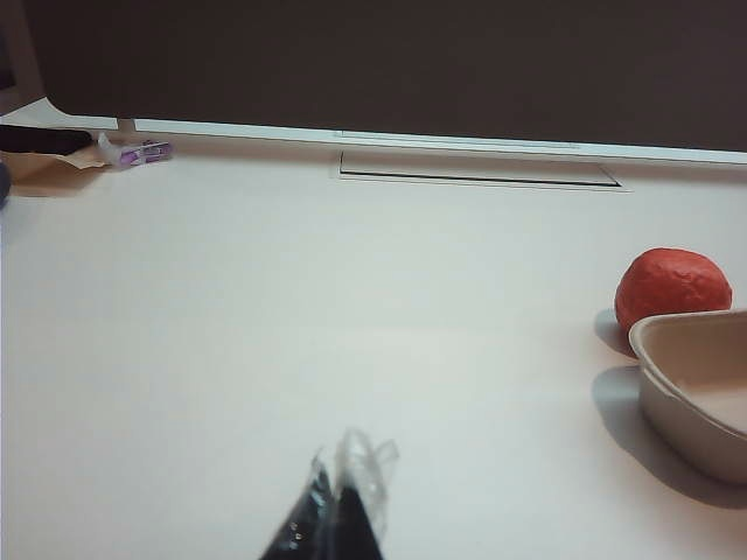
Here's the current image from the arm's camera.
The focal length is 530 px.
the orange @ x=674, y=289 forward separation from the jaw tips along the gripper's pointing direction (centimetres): 24.9
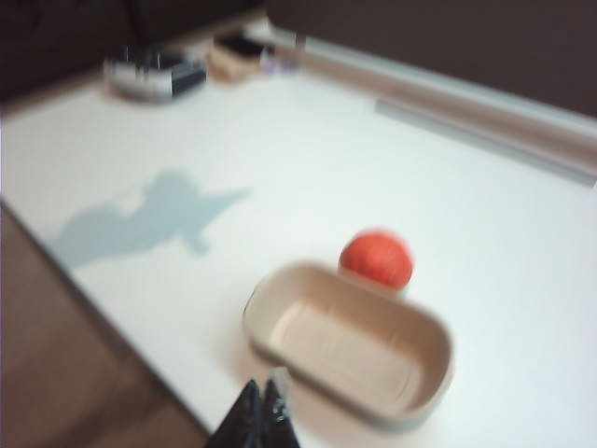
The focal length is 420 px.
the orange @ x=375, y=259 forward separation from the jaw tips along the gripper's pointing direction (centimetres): 27.8
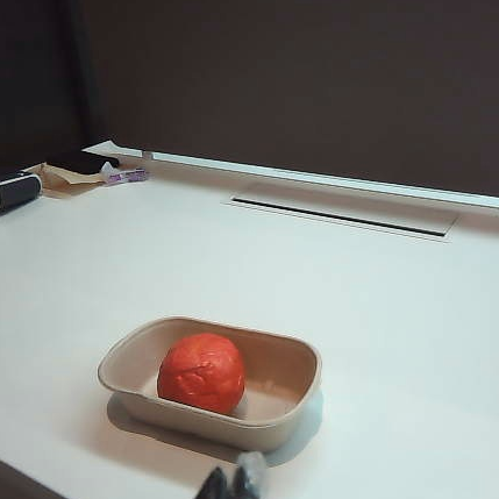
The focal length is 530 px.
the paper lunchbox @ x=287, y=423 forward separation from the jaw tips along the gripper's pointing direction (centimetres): 21.7
